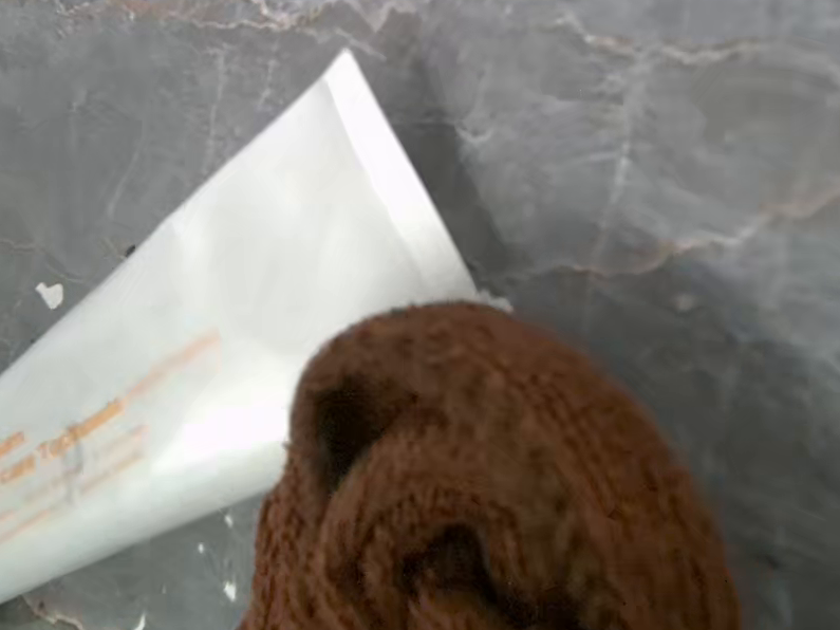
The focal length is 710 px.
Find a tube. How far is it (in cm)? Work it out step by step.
Position in the image: (129, 428)
Opposite edges: (50, 328), (218, 509)
Apparent size = sqrt((218 - 50)**2 + (509 - 328)**2) = 247 px
Real size ~ 4.3 cm
Distance = focal length * real size / apparent size = 710 * 4.3 / 247 = 12.4 cm
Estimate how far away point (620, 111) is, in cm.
9.1
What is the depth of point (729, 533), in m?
0.08
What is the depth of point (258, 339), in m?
0.10
